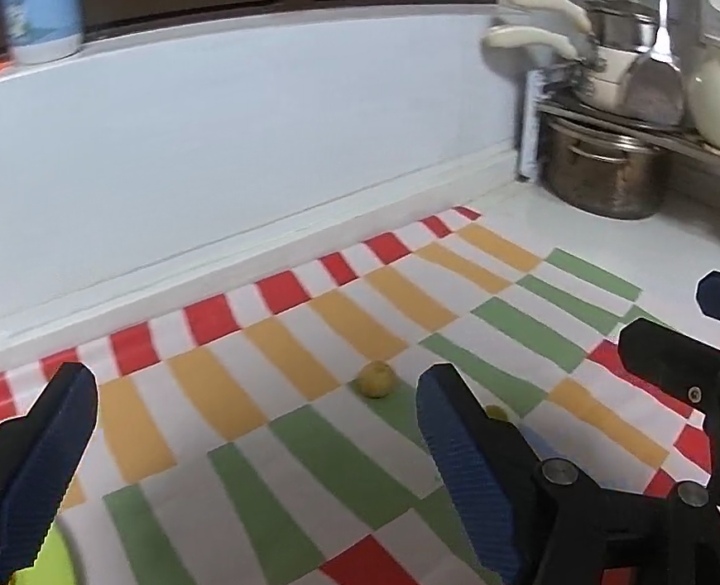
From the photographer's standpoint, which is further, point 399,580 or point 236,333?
point 236,333

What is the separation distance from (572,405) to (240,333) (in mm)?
283

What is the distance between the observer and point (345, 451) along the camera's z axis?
334 mm

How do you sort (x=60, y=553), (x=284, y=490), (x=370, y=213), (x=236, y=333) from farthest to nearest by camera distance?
(x=370, y=213) > (x=236, y=333) > (x=284, y=490) > (x=60, y=553)

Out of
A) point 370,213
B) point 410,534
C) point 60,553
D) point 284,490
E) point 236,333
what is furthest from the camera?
point 370,213

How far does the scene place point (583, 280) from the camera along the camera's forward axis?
503mm

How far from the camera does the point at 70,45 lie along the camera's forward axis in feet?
0.973

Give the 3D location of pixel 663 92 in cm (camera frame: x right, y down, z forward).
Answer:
(39.9, -23.1, 52.7)

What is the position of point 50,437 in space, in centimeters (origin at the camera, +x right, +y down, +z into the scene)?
(-5.5, 2.8, 7.8)

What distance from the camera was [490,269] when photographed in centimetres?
52.7

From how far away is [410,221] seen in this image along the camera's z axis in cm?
59.1

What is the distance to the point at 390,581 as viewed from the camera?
25.4 centimetres

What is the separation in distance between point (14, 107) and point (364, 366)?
316 millimetres

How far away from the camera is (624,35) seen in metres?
0.539

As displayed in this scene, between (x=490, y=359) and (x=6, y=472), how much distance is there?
0.385m

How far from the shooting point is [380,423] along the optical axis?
13.98 inches

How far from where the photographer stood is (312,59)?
16.90 inches

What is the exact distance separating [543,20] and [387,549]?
2.277 ft

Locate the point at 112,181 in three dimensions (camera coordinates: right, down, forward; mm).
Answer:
(-190, -85, 354)

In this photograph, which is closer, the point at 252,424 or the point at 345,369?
the point at 252,424

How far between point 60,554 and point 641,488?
0.365m

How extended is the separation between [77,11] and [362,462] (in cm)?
38.2

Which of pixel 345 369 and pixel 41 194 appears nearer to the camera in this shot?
pixel 41 194
